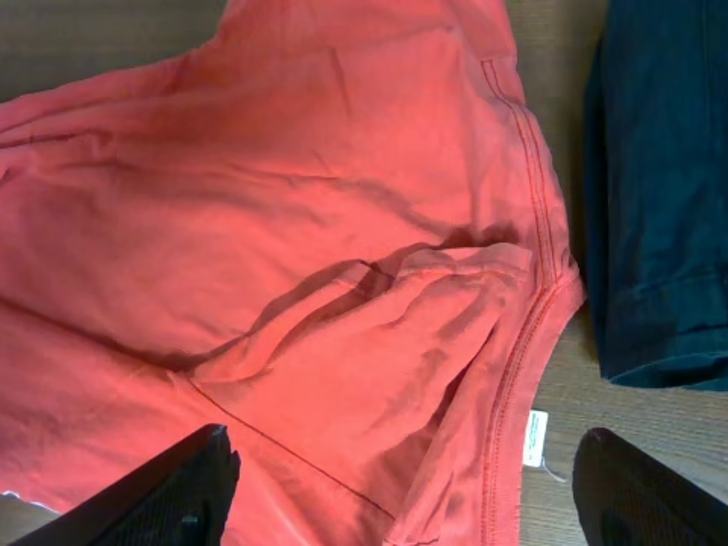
Q1. How much farther forward along the tool axis is the orange-red garment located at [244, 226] than the fingertips in centimeters? Digits only.
A1. 25.1

Q2. What is the lateral distance, with direction, from the gripper tips to the orange-red garment in centimeters? Digits only. Count left as positive.
A2. +11.1

